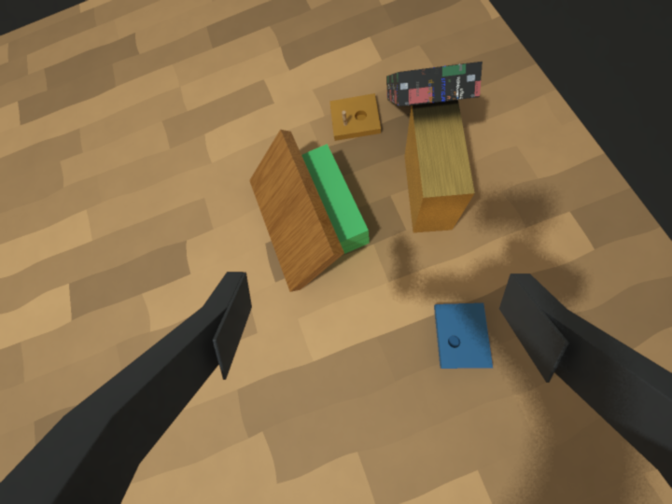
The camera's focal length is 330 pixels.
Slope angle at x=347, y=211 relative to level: 0 degrees
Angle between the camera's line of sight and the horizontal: 72 degrees
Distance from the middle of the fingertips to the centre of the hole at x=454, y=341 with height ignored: 0.081m
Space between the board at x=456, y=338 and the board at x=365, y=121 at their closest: 0.236m
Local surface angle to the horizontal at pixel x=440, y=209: 90 degrees
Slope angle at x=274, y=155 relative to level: 45 degrees
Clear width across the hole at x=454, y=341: 0.013m
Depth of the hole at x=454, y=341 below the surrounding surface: 0.008m
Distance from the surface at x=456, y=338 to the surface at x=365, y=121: 0.293m
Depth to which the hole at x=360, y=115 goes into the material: 0.008m
